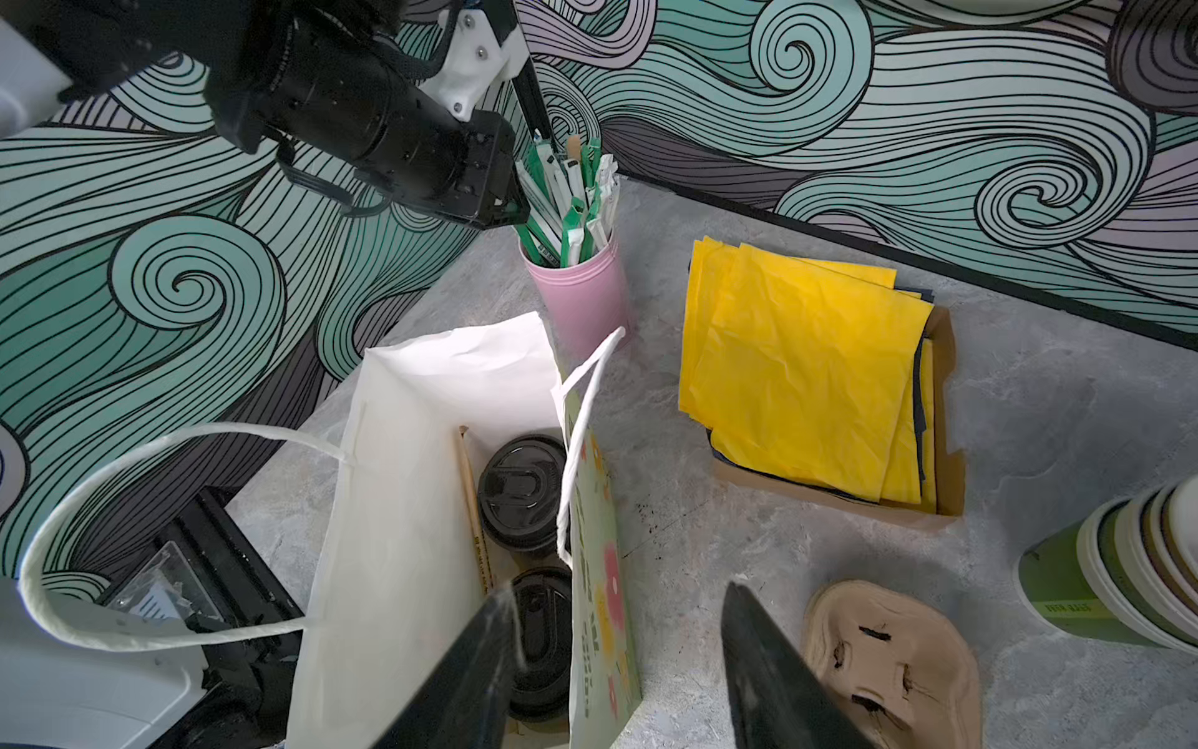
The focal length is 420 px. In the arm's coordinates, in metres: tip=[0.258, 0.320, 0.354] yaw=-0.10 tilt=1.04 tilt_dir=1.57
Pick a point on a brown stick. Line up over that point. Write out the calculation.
Brown stick: at (473, 512)
Spot straight below the gripper: (679, 643)
Offset right in the picture ≈ -0.154 m
Offset up in the picture ≈ 0.084 m
Picture right, in the arm's axes = (cos(yaw), sin(yaw)) = (cos(-0.10), sin(-0.10)) = (0.995, -0.100)
Picture up, in the arm's axes = (-sin(yaw), cos(yaw)) = (0.100, 0.995)
Move = offset right · picture right + offset up · picture up = -0.154 · (0.995, -0.100) + 0.084 · (0.100, 0.995) = (-0.145, 0.099) m
New position = tip + move = (0.258, 0.320) + (-0.145, 0.099) = (0.113, 0.419) m
Length of the move = √((-0.145)² + 0.099²) = 0.176 m
Already lined up (within 0.02 m)? 0.176 ≥ 0.02, so no
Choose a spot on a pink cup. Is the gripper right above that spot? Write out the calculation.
Pink cup: at (581, 292)
Spot straight below the gripper: (679, 643)
Offset right in the picture ≈ -0.072 m
Offset up in the picture ≈ 0.297 m
Picture right, in the arm's axes = (cos(yaw), sin(yaw)) = (cos(-0.10), sin(-0.10)) = (0.995, -0.100)
Picture up, in the arm's axes = (-sin(yaw), cos(yaw)) = (0.100, 0.995)
Move = offset right · picture right + offset up · picture up = -0.072 · (0.995, -0.100) + 0.297 · (0.100, 0.995) = (-0.042, 0.303) m
New position = tip + move = (0.258, 0.320) + (-0.042, 0.303) = (0.216, 0.623) m
Length of the move = √((-0.042)² + 0.303²) = 0.306 m
Lined up (within 0.02 m)? 0.306 ≥ 0.02, so no
